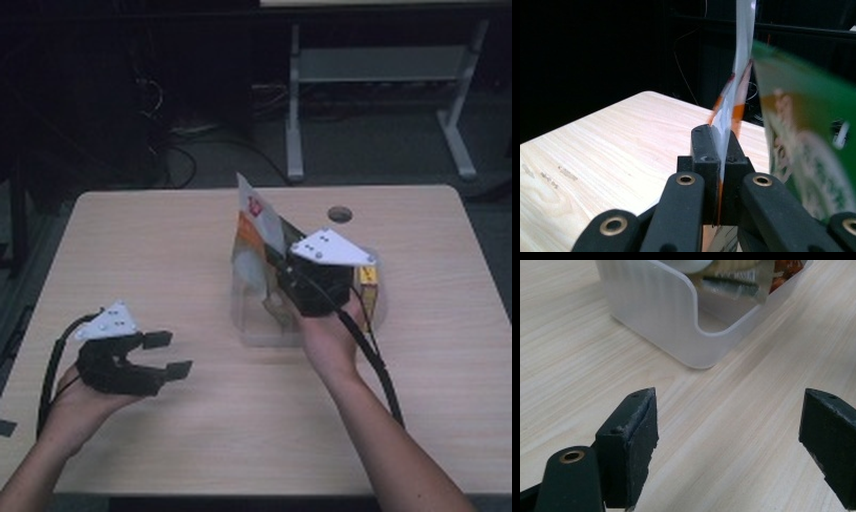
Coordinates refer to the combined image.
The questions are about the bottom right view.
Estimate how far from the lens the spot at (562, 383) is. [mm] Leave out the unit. 215
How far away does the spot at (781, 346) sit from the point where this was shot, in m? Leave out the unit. 0.269
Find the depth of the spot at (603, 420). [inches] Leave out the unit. 7.8
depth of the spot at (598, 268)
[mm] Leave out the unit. 219
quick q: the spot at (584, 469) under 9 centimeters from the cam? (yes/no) yes
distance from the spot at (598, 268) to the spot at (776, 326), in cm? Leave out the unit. 19.3
